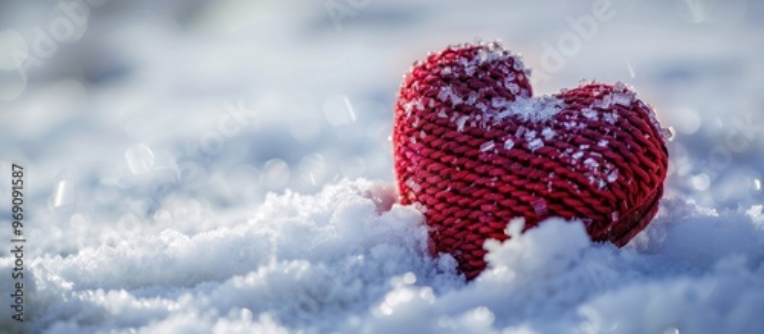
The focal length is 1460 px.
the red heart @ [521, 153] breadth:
80 mm
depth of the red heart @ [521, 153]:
418 mm
